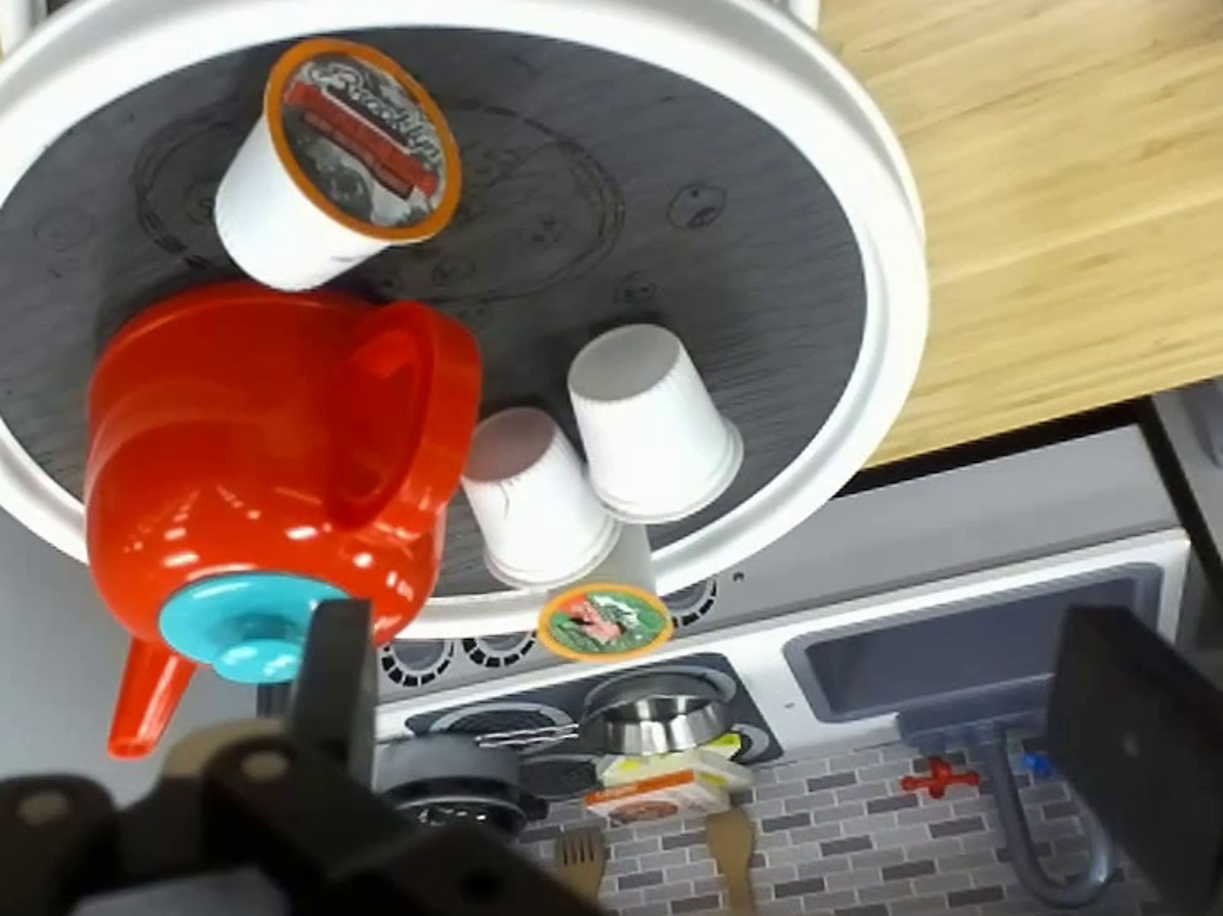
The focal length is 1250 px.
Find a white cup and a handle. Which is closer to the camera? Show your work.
White cup: pixel (666, 450), depth ≈ 36.3 cm
Handle: pixel (409, 378), depth ≈ 31.4 cm
Comparison: 31.4 < 36.3
Answer: handle
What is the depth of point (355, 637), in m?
0.142
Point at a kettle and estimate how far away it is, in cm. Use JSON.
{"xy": [280, 404], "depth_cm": 32.7}
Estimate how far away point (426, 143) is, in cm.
28.7
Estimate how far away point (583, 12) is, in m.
0.270
